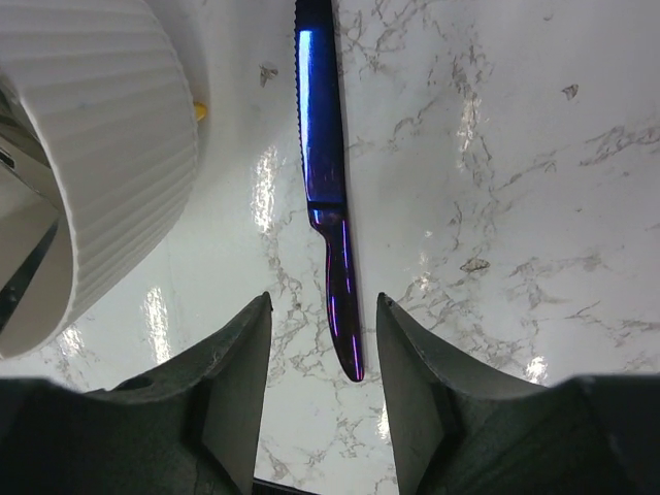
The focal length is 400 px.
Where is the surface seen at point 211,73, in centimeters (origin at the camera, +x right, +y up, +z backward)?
(-5.0, 7.5, -17.3)

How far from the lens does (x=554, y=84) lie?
150 millimetres

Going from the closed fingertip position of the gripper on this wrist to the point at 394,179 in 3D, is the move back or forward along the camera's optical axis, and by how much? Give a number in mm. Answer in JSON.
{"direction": "forward", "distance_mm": 31}

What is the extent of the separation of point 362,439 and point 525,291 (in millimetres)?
152

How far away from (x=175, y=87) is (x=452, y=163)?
0.372 feet

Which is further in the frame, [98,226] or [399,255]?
[399,255]

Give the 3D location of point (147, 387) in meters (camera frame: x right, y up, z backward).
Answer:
(-0.032, -0.024, -0.070)

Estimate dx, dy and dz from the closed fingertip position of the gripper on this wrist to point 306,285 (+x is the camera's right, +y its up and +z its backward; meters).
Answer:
(-0.009, 0.001, -0.069)

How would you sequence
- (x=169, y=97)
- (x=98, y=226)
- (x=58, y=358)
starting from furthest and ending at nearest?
(x=58, y=358), (x=169, y=97), (x=98, y=226)

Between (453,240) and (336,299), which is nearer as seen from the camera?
(453,240)

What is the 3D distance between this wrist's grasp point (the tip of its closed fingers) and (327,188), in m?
0.059

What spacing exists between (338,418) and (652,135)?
22.4 centimetres

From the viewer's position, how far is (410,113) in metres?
0.165

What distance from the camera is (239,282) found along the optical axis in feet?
0.739

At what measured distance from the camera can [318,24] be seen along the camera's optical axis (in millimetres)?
154

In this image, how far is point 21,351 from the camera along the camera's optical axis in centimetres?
13.3

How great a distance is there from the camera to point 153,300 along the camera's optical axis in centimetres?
24.6

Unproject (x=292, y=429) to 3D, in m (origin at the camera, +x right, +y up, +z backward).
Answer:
(-0.025, -0.126, -0.280)

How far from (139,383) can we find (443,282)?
0.514ft

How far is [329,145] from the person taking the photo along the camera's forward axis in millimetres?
174

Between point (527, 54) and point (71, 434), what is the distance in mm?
171

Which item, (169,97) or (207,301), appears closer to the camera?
(169,97)

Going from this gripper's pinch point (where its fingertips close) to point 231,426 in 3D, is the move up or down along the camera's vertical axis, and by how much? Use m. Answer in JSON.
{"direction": "down", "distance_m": 0.018}

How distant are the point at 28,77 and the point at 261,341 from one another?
0.292 ft

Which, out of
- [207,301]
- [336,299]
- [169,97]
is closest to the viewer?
[169,97]

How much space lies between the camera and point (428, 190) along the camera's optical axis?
17.9 cm

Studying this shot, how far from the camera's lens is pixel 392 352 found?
11.2 centimetres
